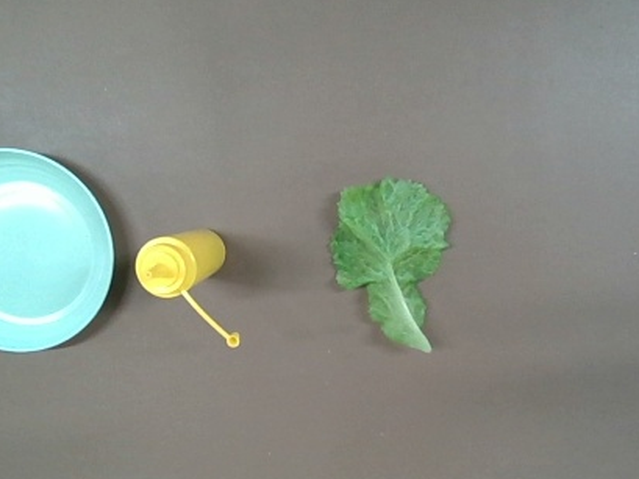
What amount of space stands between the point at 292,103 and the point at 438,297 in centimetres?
23.9

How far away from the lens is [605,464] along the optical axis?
24.37 inches

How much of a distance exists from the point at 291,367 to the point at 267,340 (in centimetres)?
3.7

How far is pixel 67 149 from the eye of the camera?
1.982 feet

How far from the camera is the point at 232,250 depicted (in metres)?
0.609

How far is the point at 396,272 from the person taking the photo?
0.589 m

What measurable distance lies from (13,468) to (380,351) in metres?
0.416

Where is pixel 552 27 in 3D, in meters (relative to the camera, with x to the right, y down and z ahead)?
(0.220, -0.200, 0.585)

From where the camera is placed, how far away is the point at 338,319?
0.614 m

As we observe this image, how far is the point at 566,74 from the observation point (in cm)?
58.8

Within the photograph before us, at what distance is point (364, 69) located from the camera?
59.2 centimetres

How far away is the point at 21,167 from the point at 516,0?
498 mm

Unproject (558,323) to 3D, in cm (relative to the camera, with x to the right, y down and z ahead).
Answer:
(24.4, 8.6, 60.8)

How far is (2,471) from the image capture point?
635 mm

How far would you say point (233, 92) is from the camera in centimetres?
59.6

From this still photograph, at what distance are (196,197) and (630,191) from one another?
42.8 cm

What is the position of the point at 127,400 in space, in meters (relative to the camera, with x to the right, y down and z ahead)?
(-0.202, 0.170, 0.625)

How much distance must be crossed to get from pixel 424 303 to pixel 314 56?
26.3 cm
